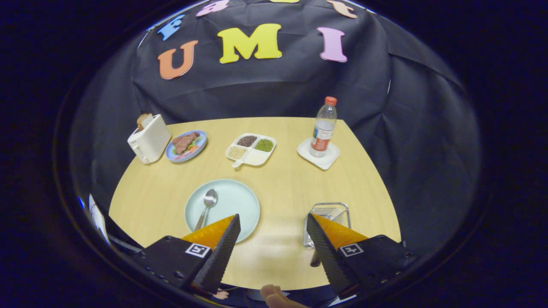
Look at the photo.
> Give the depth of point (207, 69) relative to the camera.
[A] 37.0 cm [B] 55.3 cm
[B]
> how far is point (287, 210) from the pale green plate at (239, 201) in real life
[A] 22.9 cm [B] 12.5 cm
[B]
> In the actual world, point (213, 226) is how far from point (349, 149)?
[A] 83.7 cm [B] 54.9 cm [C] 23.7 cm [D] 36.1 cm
[B]
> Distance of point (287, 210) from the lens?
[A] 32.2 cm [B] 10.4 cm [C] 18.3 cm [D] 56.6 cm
[A]
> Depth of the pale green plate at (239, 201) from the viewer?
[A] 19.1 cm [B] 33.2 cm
[B]
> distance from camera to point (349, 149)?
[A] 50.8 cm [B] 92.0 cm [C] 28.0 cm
[A]
